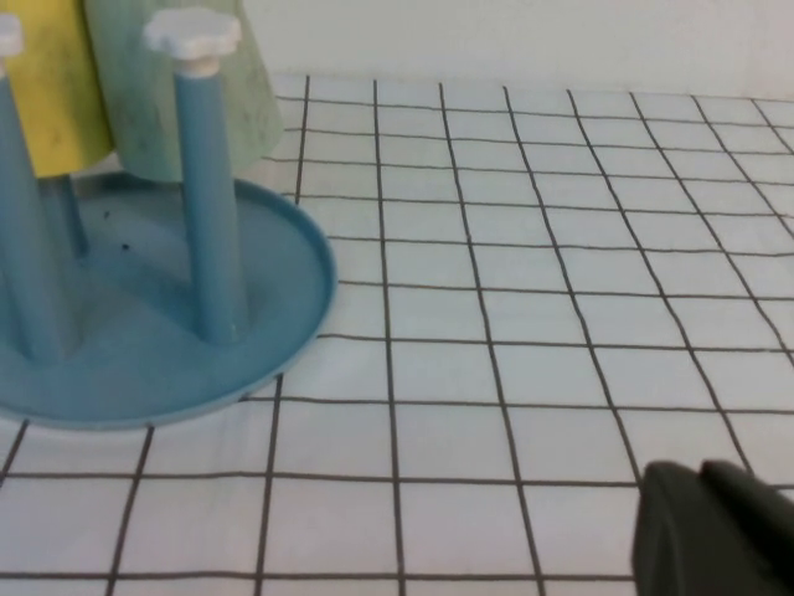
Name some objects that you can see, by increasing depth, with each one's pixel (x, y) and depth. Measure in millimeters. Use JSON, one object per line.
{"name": "green cup", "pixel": [137, 82], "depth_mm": 305}
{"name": "yellow cup", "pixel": [55, 85], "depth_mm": 309}
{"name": "blue cup drying rack", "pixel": [125, 301], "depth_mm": 354}

